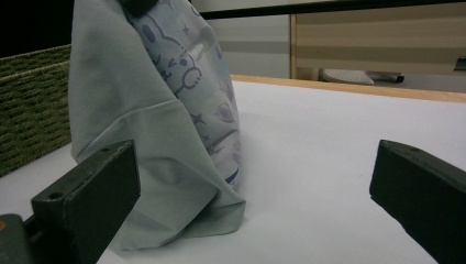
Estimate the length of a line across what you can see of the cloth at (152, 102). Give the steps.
Actual size ~ 18.6 cm
Edges: (146, 15), (163, 243)
Apparent size = sqrt((163 - 146)**2 + (243 - 15)**2) = 229 px
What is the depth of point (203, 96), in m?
0.213
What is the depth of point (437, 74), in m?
1.222
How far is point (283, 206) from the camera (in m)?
0.226
